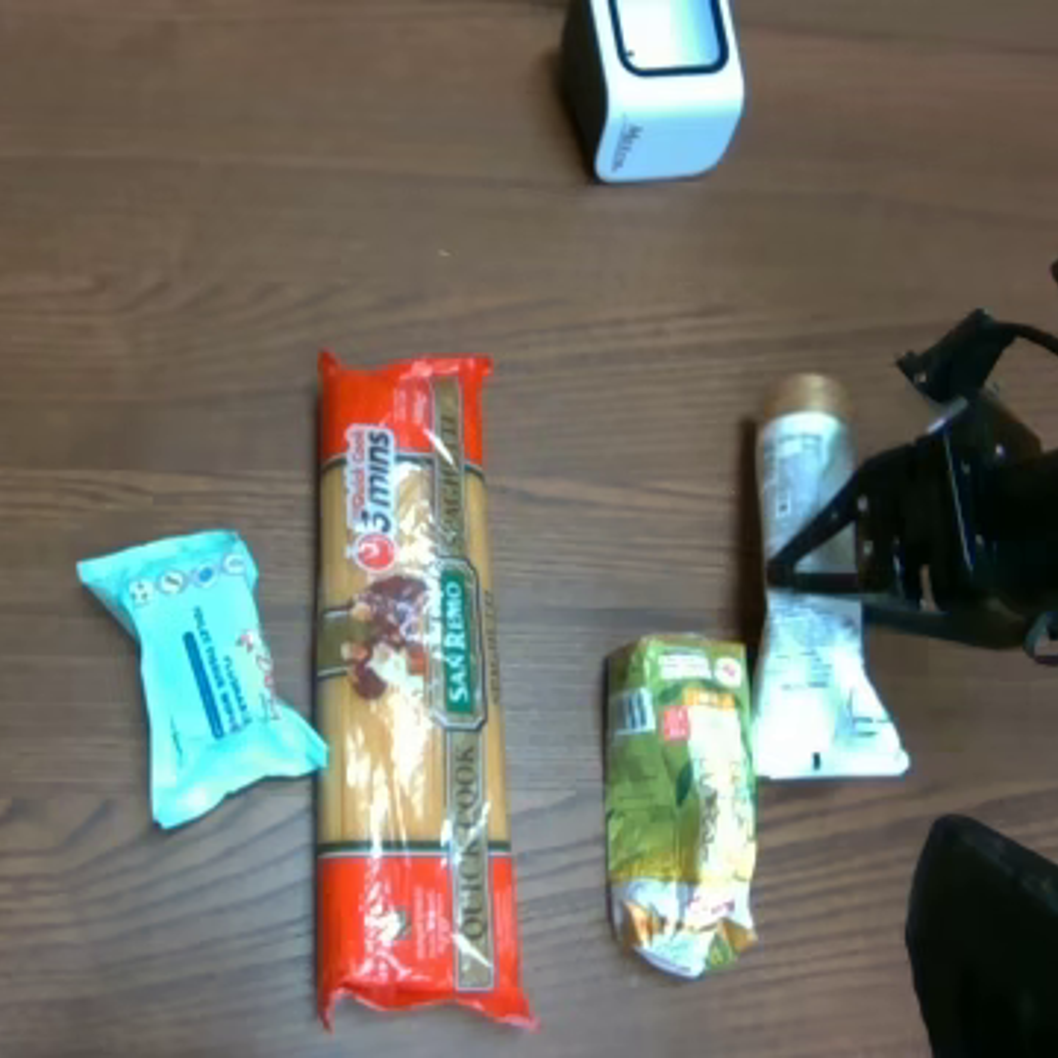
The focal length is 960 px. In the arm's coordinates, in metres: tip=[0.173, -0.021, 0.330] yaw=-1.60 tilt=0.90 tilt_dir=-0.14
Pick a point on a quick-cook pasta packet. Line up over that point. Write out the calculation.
Quick-cook pasta packet: at (418, 900)
Where the gripper would land: (272, 944)
Error right in the picture ≈ 0.057 m
Error up in the picture ≈ 0.017 m
Picture right, in the arm's axes = (cos(yaw), sin(yaw)) = (cos(-1.60), sin(-1.60)) = (-0.029, -1.000)
Picture up, in the arm's axes = (-sin(yaw), cos(yaw)) = (1.000, -0.029)
Move = error right * picture right + error up * picture up = 0.057 * (-0.029, -1.000) + 0.017 * (1.000, -0.029) = (0.015, -0.057) m
New position = tip + move = (0.173, -0.021) + (0.015, -0.057) = (0.188, -0.078) m
Distance to move = sqrt(0.015^2 + (-0.057)^2) = 0.059 m
Lined up before moving (within 0.02 m)? 0.059 >= 0.02, so no
